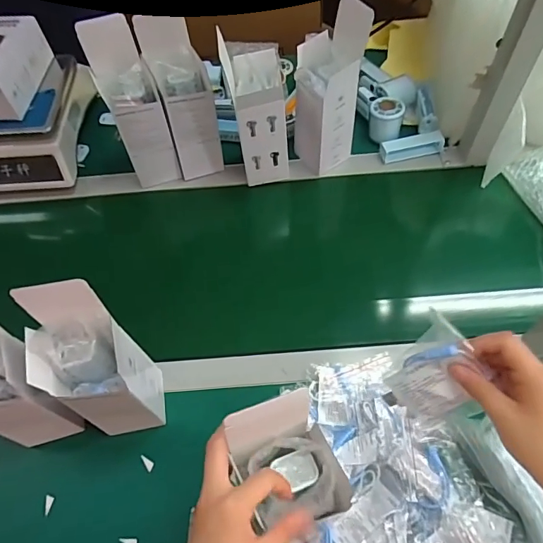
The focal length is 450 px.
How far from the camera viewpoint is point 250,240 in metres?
0.853

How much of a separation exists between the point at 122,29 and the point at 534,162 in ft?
2.121

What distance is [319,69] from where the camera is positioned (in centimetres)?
63.8

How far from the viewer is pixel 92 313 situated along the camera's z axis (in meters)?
0.428

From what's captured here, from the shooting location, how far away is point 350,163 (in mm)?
765

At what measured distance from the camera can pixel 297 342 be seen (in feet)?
3.515

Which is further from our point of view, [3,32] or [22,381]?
[3,32]

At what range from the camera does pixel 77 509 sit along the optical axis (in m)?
0.526

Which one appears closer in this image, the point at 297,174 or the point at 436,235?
the point at 297,174

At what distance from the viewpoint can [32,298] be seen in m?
0.407

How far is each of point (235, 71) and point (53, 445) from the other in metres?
0.539

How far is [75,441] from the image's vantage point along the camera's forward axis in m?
0.563

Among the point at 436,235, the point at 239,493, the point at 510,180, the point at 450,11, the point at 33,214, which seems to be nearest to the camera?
the point at 239,493

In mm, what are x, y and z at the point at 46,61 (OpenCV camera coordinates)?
(-377, -352, 752)

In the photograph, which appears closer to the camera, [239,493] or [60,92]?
[239,493]

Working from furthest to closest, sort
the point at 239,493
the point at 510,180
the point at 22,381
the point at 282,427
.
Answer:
1. the point at 510,180
2. the point at 22,381
3. the point at 282,427
4. the point at 239,493

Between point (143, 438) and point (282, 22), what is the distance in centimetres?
81.0

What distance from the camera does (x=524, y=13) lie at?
21.54 inches

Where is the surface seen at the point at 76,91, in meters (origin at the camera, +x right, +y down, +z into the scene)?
(-0.334, -0.308, 0.767)

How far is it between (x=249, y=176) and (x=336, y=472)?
49.6 cm

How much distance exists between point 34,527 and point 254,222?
0.555 metres

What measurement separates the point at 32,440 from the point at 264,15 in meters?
0.841

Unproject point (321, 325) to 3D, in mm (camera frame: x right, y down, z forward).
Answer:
(125, 133, 1109)
